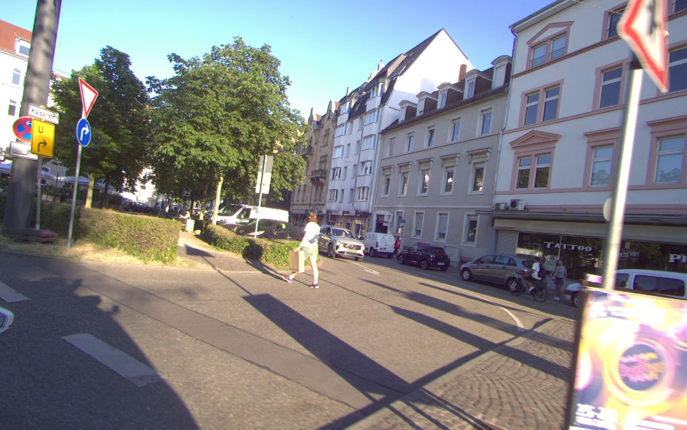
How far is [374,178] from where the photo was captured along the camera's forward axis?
1458 inches

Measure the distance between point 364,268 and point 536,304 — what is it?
6.88 metres

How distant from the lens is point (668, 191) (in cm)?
1493

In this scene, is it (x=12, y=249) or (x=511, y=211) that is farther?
(x=511, y=211)

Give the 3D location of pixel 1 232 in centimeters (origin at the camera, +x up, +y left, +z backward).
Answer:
(-18, 824, -847)

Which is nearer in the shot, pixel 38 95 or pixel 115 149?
pixel 115 149

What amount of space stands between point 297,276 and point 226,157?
865 centimetres

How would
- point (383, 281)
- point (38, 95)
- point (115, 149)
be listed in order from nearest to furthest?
point (383, 281) → point (115, 149) → point (38, 95)

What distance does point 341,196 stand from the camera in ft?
145

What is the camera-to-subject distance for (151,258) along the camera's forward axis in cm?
817

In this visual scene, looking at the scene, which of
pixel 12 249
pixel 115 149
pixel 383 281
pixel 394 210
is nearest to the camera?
pixel 12 249

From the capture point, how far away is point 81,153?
18765 mm

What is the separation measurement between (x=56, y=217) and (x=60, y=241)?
108 cm

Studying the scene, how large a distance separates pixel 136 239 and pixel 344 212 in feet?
107

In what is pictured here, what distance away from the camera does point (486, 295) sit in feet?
42.5

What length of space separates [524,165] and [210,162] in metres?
19.6

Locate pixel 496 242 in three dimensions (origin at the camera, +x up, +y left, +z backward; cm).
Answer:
(-106, -967, -2254)

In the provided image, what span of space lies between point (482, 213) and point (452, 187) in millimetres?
5060

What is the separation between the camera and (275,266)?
447 inches

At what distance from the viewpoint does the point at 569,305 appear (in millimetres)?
13973

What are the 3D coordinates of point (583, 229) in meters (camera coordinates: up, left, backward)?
(-0.23, -11.89, -17.61)

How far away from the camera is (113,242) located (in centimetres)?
865

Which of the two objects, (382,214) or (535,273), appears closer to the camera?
(535,273)
